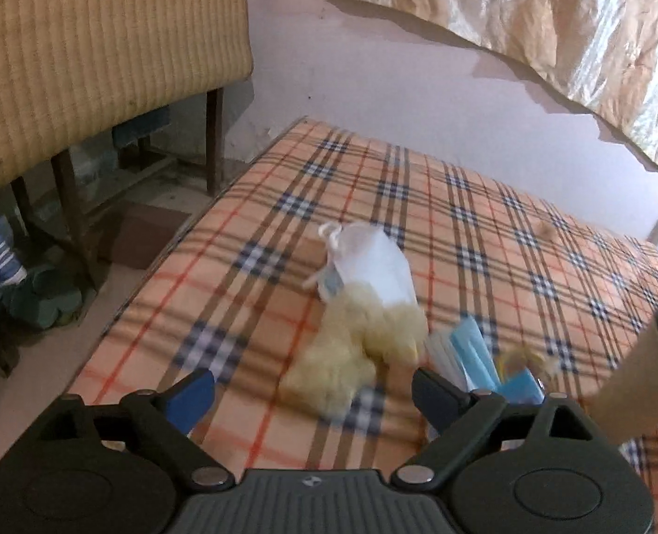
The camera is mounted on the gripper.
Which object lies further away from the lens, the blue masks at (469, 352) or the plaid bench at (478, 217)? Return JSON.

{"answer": "plaid bench"}

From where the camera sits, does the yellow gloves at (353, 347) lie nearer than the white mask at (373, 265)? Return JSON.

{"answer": true}

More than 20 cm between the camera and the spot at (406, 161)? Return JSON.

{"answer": true}

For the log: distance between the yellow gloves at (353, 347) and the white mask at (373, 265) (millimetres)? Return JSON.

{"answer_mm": 64}

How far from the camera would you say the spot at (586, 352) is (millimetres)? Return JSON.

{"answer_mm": 282}

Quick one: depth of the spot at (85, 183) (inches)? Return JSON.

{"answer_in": 41}

